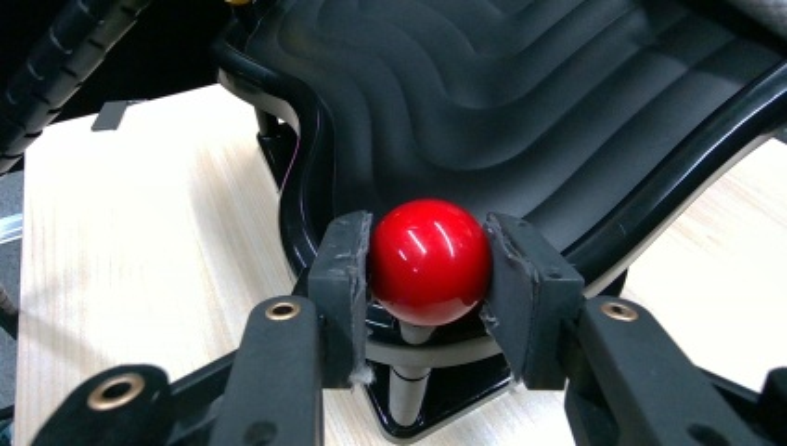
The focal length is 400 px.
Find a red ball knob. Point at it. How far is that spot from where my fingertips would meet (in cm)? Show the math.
Where the fingertips would meet: pixel (424, 246), depth ≈ 11.2 cm
Red ball knob: pixel (427, 261), depth ≈ 7.8 cm
Ahead = object depth - fingertip depth = 7.8 - 11.2 = -3.4 cm
Right of the fingertips ≈ -0.2 cm
Down from the fingertips ≈ 0.1 cm
Total distance = √(ahead² + right² + down²) = √((-3.4)² + (-0.2)² + 0.1²) = 3.4 cm
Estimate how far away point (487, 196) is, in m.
0.14
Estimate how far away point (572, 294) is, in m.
0.07
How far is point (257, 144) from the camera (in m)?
0.35
